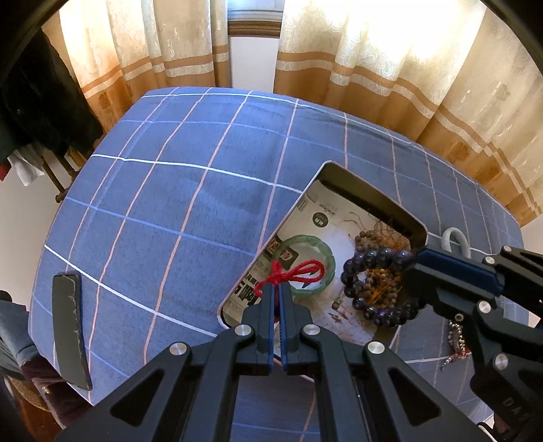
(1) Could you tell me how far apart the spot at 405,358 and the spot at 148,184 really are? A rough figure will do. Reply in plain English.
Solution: The Euclidean distance from the spot at 405,358 to the spot at 148,184 measures 394mm.
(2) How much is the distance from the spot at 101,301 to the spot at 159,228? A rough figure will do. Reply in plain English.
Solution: Measured in 3D, the distance from the spot at 101,301 to the spot at 159,228 is 119mm.
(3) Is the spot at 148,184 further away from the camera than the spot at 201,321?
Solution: Yes
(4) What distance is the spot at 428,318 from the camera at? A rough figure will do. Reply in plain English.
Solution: The z-distance from the camera to the spot at 428,318 is 200mm.
